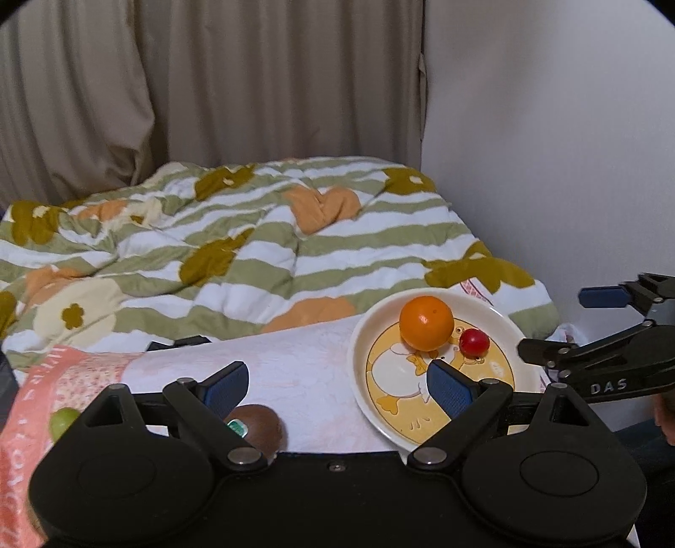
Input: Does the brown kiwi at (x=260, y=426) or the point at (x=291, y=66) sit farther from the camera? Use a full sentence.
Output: Of the brown kiwi at (x=260, y=426) and the point at (x=291, y=66), the camera is farther from the point at (x=291, y=66).
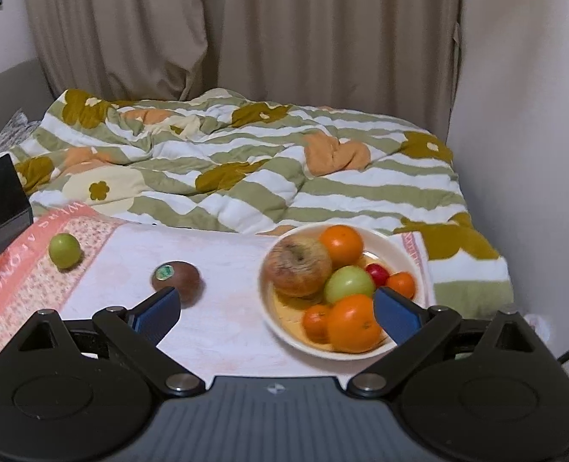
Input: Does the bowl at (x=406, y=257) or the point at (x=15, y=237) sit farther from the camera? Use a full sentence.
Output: Of the bowl at (x=406, y=257) and the point at (x=15, y=237), the camera is farther from the point at (x=15, y=237).
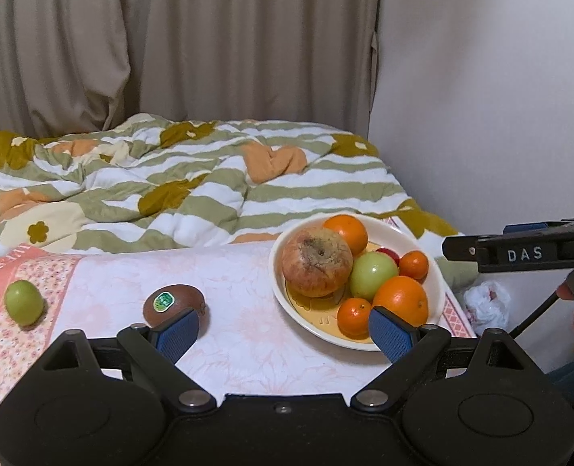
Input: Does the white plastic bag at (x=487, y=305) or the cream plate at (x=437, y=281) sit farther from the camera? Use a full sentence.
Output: Of the white plastic bag at (x=487, y=305) and the cream plate at (x=437, y=281), the camera is farther from the white plastic bag.
